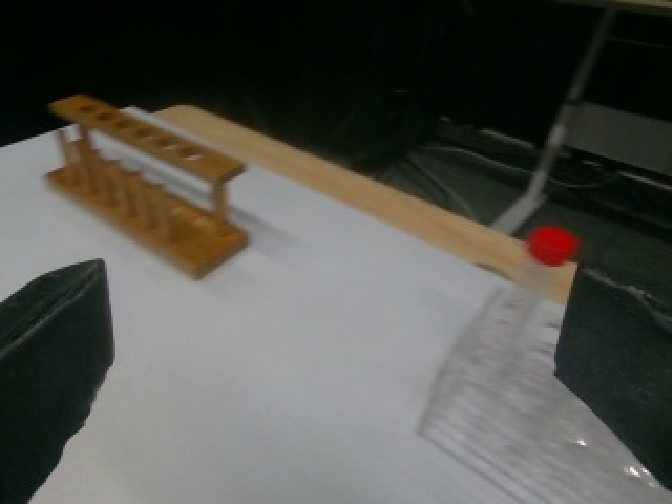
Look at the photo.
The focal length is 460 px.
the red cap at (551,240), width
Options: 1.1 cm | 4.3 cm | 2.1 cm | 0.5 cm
2.1 cm
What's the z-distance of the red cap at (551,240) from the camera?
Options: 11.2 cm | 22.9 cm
22.9 cm
